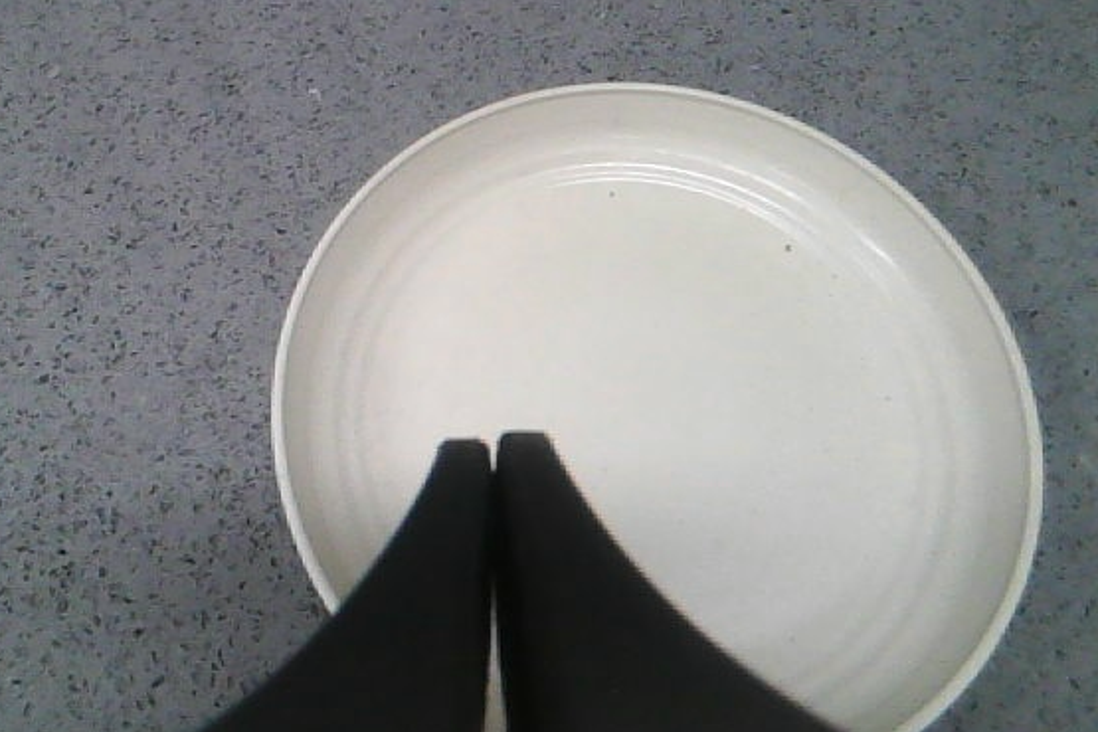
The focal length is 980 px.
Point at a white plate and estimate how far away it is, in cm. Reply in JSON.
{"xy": [770, 366], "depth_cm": 28.3}
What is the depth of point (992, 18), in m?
0.36
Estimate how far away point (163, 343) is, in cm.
29.4
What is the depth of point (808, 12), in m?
0.36
